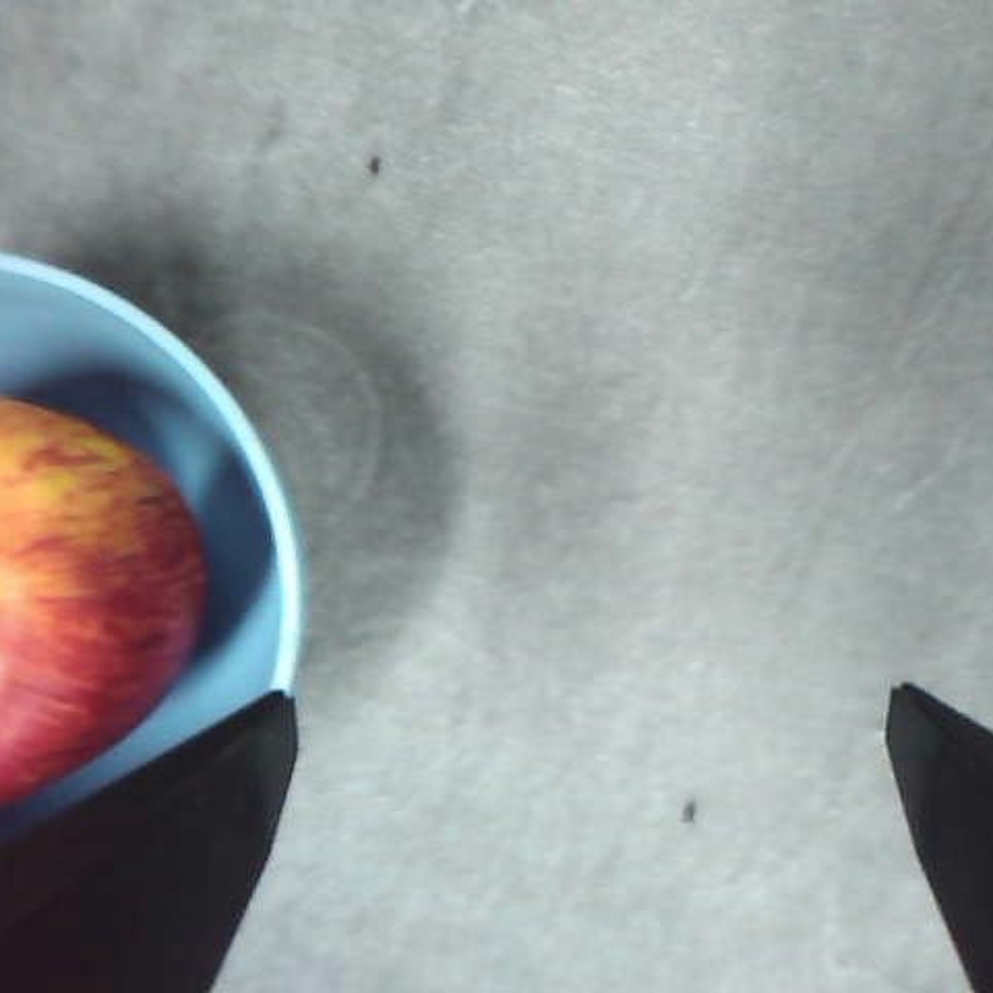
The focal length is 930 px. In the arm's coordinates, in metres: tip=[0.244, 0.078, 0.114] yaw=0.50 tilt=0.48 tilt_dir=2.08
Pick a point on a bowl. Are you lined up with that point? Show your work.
Bowl: pixel (9, 325)
Where the gripper would land: (596, 665)
Offset right in the picture ≈ -0.110 m
Offset up in the picture ≈ 0.064 m
Picture right, in the arm's axes = (cos(yaw), sin(yaw)) = (cos(0.50), sin(0.50)) = (0.878, 0.479)
Picture up, in the arm's axes = (-sin(yaw), cos(yaw)) = (-0.479, 0.878)
Move = offset right * picture right + offset up * picture up = -0.110 * (0.878, 0.479) + 0.064 * (-0.479, 0.878) = (-0.127, 0.004) m
Target = tip + move = (0.244, 0.078) + (-0.127, 0.004) = (0.117, 0.082) m
Length of the move = sqrt((-0.127)^2 + 0.004^2) = 0.127 m
Lined up (within 0.02 m)? 0.127 >= 0.02, so no
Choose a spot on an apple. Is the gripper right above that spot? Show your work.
Apple: pixel (61, 559)
Where the gripper would land: (596, 665)
Offset right in the picture ≈ -0.084 m
Offset up in the picture ≈ 0.021 m
Picture right, in the arm's axes = (cos(yaw), sin(yaw)) = (cos(0.50), sin(0.50)) = (0.878, 0.479)
Picture up, in the arm's axes = (-sin(yaw), cos(yaw)) = (-0.479, 0.878)
Move = offset right * picture right + offset up * picture up = -0.084 * (0.878, 0.479) + 0.021 * (-0.479, 0.878) = (-0.084, -0.022) m
Target = tip + move = (0.244, 0.078) + (-0.084, -0.022) = (0.160, 0.056) m
Length of the move = sqrt((-0.084)^2 + (-0.022)^2) = 0.087 m
Lined up (within 0.02 m)? 0.087 >= 0.02, so no
